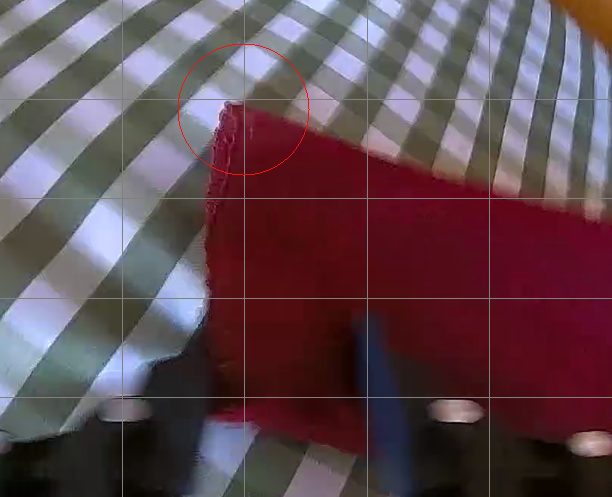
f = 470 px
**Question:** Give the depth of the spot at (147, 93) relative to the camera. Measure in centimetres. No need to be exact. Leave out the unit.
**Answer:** 13

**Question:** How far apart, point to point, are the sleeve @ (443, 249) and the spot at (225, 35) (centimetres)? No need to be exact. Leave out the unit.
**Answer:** 10

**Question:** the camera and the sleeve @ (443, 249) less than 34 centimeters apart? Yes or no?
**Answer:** Yes

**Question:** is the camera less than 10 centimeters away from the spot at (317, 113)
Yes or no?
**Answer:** No

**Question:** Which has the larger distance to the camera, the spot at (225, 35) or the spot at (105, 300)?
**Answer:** spot at (225, 35)

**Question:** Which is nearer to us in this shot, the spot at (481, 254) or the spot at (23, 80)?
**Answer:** spot at (23, 80)

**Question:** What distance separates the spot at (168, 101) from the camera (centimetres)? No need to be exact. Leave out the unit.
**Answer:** 13

